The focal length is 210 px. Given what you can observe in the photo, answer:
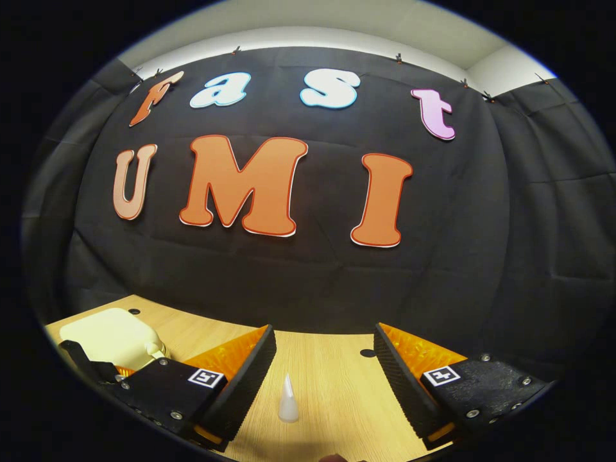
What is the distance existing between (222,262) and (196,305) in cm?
23.8

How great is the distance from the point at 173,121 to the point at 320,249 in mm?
763

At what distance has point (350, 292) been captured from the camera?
627 mm

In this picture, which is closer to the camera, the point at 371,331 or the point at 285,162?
the point at 285,162

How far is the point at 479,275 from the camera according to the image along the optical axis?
624 millimetres

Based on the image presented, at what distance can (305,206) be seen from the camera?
585 millimetres

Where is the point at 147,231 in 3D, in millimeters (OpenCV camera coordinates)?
(-569, -2, 565)

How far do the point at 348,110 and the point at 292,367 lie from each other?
35.52 inches

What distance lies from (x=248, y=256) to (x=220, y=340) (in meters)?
0.328

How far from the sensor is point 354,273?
617 millimetres

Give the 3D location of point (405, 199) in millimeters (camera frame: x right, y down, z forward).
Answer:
(309, -118, 603)

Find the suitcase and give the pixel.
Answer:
(110, 337)

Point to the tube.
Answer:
(288, 401)

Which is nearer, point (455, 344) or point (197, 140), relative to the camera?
point (197, 140)

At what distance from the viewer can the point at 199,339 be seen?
497 millimetres

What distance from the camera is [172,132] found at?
548 mm

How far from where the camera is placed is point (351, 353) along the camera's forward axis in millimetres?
530

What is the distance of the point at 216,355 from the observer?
0.290ft
